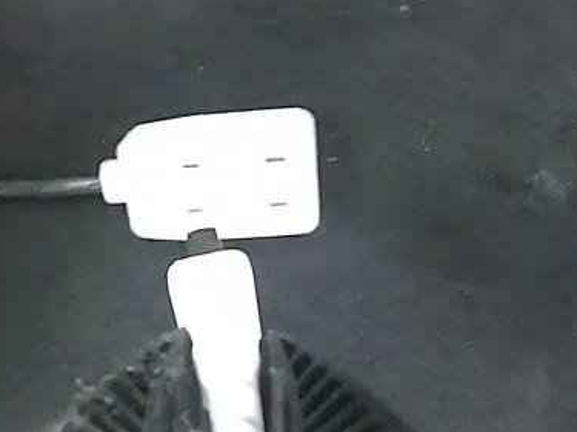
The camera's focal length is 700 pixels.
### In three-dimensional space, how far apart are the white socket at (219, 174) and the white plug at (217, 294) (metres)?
0.052 m

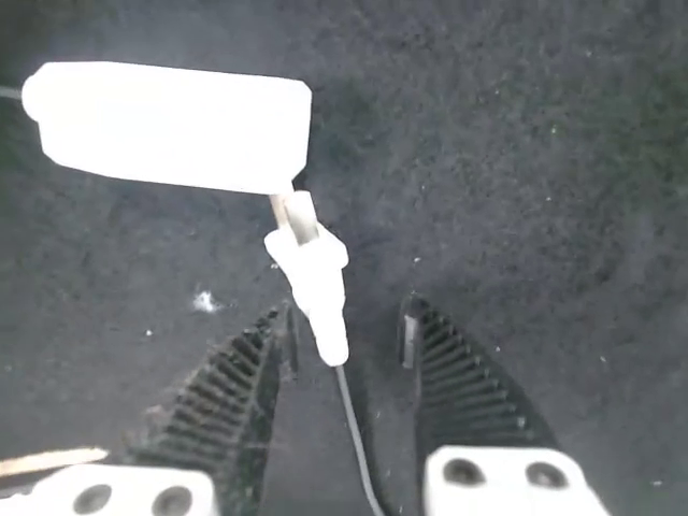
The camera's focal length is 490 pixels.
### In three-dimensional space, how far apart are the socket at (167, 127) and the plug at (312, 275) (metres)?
0.046 m

